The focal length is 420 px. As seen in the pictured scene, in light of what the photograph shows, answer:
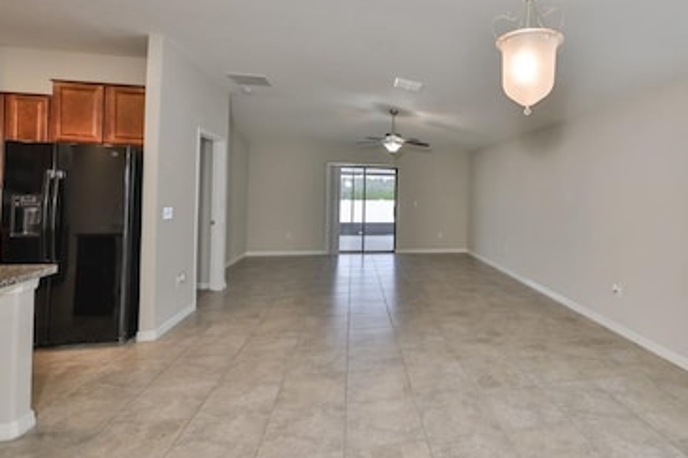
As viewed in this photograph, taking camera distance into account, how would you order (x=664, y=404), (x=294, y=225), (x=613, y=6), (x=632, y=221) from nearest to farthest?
1. (x=613, y=6)
2. (x=664, y=404)
3. (x=632, y=221)
4. (x=294, y=225)

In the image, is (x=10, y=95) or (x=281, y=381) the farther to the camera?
(x=10, y=95)

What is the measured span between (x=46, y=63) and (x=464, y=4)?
14.2 ft

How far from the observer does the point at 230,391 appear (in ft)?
10.6

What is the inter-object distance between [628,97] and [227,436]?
4.29 meters

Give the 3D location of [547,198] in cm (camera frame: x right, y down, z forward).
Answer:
(296, -43, 547)

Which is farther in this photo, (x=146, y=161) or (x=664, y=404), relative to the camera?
(x=146, y=161)

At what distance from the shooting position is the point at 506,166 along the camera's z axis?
7.04 m

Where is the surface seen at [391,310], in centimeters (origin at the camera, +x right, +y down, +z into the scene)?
(65, 95, 513)

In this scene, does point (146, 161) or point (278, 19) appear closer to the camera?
point (278, 19)

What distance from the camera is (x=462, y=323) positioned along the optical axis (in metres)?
4.49

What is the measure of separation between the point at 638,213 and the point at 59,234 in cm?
519

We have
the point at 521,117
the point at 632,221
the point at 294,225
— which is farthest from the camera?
the point at 294,225

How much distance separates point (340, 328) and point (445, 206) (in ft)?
19.6

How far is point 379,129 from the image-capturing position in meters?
7.60

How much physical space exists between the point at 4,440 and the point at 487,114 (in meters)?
5.15

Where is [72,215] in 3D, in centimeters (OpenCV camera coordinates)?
(-219, -16, 412)

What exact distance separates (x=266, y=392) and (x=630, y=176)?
3.73 m

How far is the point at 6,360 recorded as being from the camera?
2.77m

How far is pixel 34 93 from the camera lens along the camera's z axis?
185 inches

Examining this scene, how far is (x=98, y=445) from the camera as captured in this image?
2.70 metres

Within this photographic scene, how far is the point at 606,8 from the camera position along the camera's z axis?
2.09m

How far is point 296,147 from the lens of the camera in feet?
31.4
